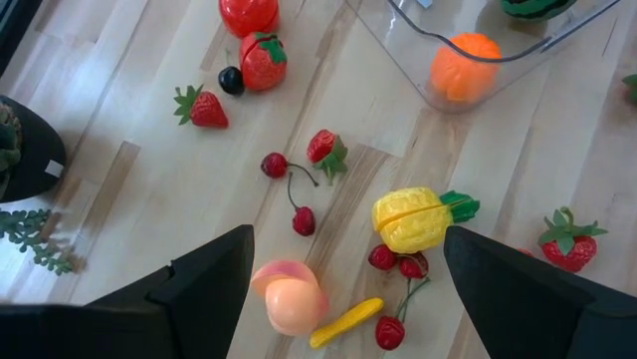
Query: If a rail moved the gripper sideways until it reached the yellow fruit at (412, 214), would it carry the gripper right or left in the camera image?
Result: Right.
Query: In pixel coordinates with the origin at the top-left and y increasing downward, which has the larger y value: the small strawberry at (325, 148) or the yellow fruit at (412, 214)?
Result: The yellow fruit.
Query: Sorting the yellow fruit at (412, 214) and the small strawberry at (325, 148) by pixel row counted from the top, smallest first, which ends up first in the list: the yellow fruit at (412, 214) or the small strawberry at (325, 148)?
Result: The small strawberry.
